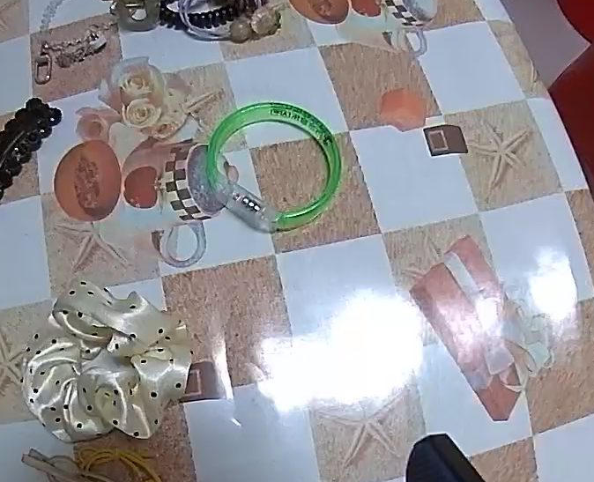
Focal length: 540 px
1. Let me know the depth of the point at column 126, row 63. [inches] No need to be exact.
Around 13 in.
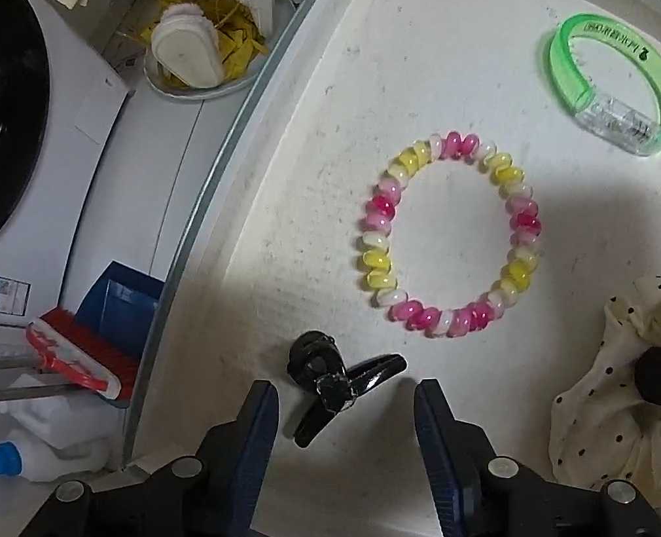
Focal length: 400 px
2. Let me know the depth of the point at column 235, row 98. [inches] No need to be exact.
Around 33 in.
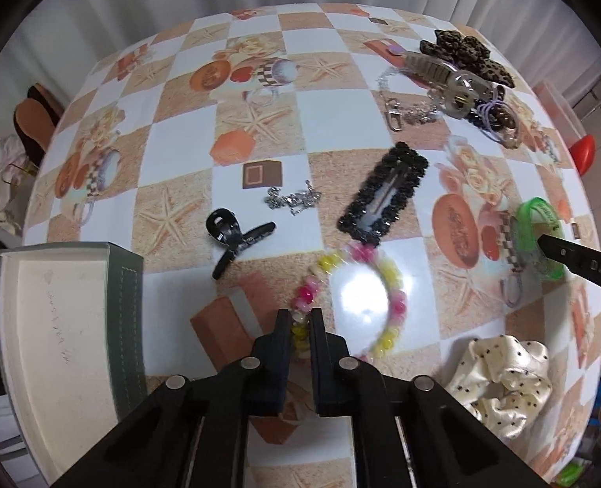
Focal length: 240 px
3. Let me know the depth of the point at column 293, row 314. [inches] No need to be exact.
Around 5 in.
